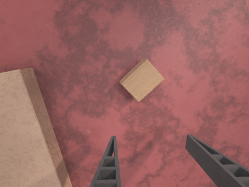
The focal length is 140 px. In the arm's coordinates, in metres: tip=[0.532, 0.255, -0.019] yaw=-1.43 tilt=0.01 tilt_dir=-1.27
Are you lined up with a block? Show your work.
Block: pixel (141, 79)
Spot straight below the gripper: (143, 126)
Error right in the image ≈ -0.009 m
Error up in the image ≈ 0.053 m
Image right, in the arm's axes = (cos(yaw), sin(yaw)) = (cos(-1.43), sin(-1.43)) = (0.140, -0.990)
Image up, in the arm's axes = (-sin(yaw), cos(yaw)) = (0.990, 0.140)
Move = error right × image right + error up × image up = -0.009 × (0.140, -0.990) + 0.053 × (0.990, 0.140) = (0.051, 0.016) m
New position = tip + move = (0.532, 0.255) + (0.051, 0.016) = (0.583, 0.271) m
Distance to move = √(0.051² + 0.016²) = 0.053 m
Lined up (within 0.02 m)? 0.053 ≥ 0.02, so no
